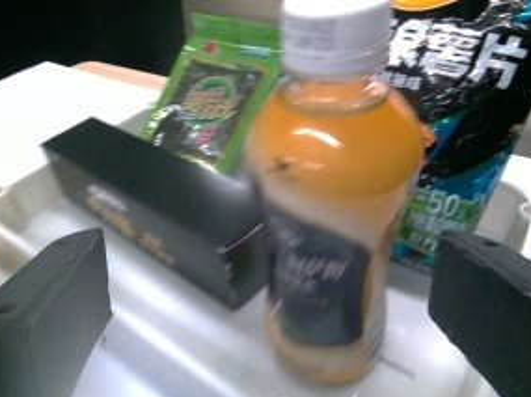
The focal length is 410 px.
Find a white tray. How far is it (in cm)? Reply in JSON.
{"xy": [185, 384], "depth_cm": 19.8}
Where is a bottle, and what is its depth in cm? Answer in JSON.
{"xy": [332, 163], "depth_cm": 12.8}
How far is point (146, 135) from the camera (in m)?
0.363
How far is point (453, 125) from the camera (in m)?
0.195
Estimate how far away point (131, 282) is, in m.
0.262
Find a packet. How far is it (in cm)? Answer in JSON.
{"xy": [226, 69], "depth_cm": 34.5}
